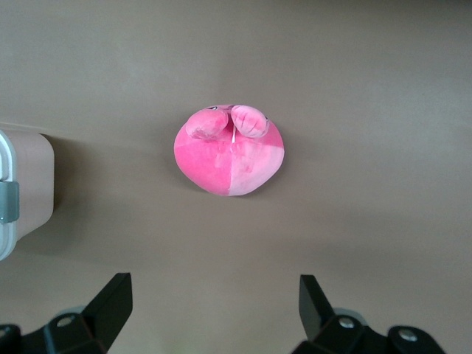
With x increasing to the right across the image, is the x-coordinate of the toy less than that of the lid?
No
After mirroring the image left-to-right, would the toy sit to the left or right of the lid?
Left
